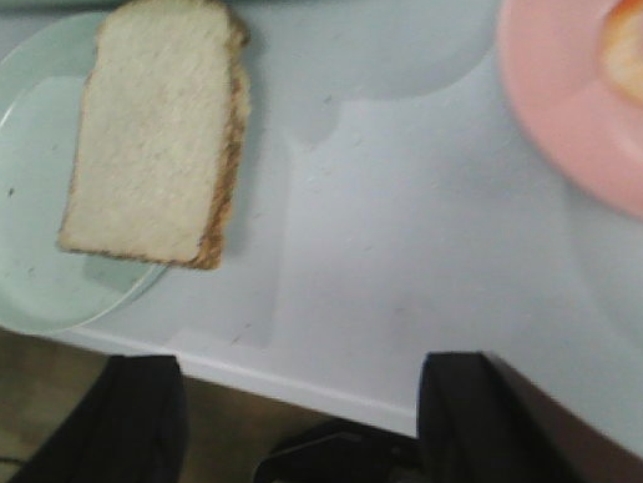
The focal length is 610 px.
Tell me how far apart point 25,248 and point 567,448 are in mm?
340

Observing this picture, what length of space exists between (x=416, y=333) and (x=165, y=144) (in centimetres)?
14.5

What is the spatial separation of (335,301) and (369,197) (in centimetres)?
4.9

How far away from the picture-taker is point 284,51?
314 millimetres

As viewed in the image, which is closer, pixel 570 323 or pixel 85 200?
pixel 570 323

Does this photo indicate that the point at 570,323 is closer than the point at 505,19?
No

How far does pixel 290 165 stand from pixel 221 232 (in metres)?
0.052

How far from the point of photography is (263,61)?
318 millimetres

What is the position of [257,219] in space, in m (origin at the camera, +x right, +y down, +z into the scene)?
(-0.031, -0.011, 0.298)

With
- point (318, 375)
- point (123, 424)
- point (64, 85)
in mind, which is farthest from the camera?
point (64, 85)

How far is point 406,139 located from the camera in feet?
0.904

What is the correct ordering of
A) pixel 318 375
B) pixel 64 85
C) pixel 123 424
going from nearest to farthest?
pixel 123 424
pixel 318 375
pixel 64 85

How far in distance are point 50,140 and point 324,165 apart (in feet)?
0.597

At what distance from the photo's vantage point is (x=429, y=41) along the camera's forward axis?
0.925 feet

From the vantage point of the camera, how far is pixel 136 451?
8.5cm

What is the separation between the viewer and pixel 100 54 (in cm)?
32.1

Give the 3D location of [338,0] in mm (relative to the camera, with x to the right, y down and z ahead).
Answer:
(8, -120, 307)

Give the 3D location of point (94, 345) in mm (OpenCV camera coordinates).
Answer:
(-121, 55, 322)

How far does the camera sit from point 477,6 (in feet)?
0.908

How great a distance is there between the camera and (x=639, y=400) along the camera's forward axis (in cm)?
22.1

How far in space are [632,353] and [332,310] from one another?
0.378 ft

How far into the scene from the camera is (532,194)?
25.0 centimetres

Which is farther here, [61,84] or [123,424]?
[61,84]
